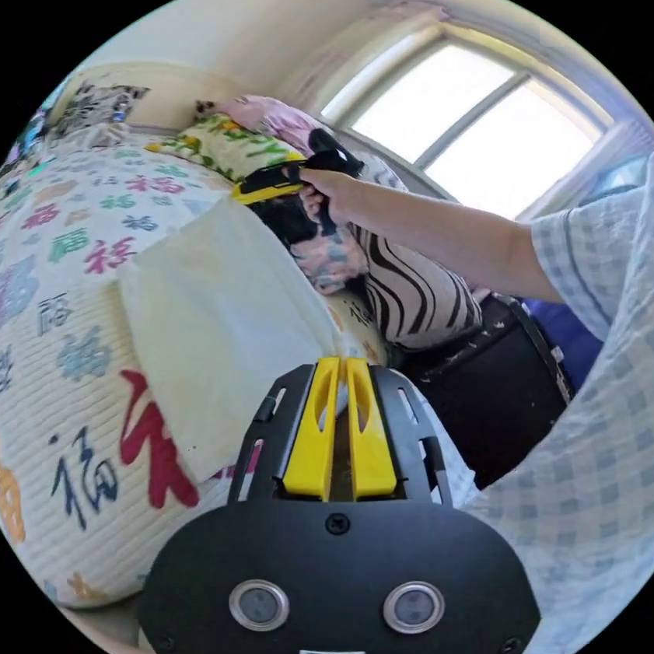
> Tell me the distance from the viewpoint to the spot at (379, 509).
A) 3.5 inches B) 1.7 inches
B
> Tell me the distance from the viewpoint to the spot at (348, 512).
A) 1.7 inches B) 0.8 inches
A
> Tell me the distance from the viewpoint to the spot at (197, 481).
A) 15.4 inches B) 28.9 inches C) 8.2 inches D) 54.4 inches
C
